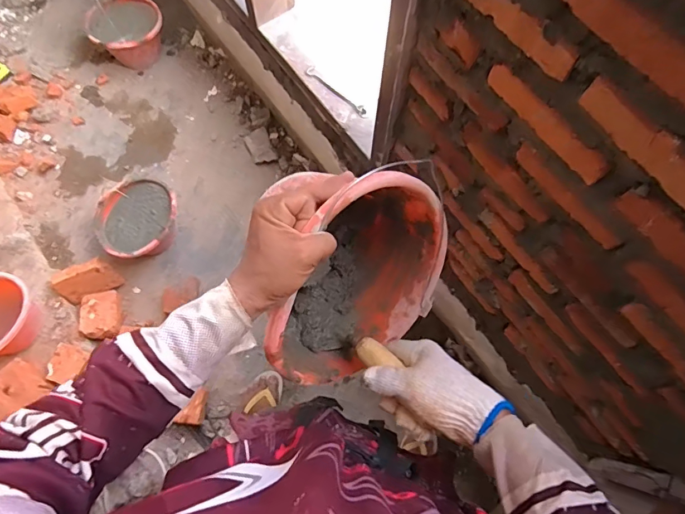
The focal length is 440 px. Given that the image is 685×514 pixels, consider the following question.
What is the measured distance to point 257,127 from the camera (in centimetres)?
163.4

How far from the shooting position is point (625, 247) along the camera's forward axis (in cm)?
55.8

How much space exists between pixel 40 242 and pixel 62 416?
57.54 inches

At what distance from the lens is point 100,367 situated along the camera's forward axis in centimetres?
34.4

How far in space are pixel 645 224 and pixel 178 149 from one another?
1516 mm

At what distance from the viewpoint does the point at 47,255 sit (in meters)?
1.505

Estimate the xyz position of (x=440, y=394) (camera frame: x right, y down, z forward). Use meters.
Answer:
(0.092, 0.130, 0.417)

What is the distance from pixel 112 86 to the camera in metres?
1.706

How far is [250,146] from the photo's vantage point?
5.268 feet

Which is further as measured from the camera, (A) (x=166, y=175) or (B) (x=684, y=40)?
(A) (x=166, y=175)

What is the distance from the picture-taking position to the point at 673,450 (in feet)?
2.458

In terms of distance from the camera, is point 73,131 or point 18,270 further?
point 73,131

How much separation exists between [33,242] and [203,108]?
0.753 meters

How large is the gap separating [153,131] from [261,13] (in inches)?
27.20

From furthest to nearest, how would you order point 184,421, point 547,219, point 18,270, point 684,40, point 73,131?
point 73,131, point 18,270, point 184,421, point 547,219, point 684,40

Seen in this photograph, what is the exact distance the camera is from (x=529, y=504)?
357 millimetres

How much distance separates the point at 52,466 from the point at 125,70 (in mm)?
1813

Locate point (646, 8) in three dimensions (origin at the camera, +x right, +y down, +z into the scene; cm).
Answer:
(25.4, -20.7, 36.8)

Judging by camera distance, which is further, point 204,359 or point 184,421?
point 184,421

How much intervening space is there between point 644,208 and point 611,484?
2.534 feet

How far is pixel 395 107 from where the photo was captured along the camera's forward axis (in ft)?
2.667

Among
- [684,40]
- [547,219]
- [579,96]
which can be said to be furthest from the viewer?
[547,219]

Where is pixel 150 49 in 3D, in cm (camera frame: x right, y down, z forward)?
(-71.5, -77.4, 164.3)
